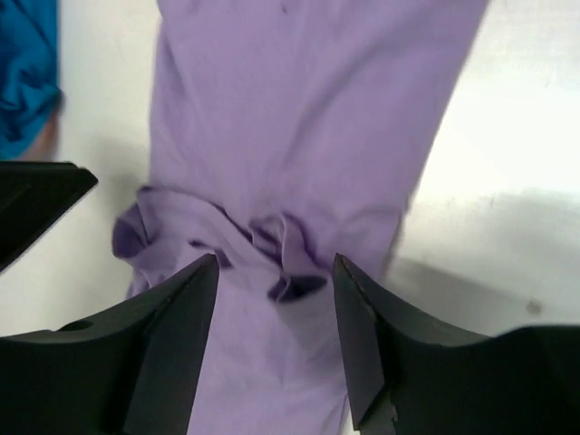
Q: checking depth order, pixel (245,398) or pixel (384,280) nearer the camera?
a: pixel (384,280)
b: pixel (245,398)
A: a
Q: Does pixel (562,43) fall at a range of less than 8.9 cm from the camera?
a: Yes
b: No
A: b
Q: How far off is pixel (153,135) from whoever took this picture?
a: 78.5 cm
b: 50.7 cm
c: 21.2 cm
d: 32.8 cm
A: d
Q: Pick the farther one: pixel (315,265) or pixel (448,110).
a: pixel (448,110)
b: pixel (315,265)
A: b
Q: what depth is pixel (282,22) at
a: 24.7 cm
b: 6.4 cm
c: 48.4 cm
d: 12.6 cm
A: a
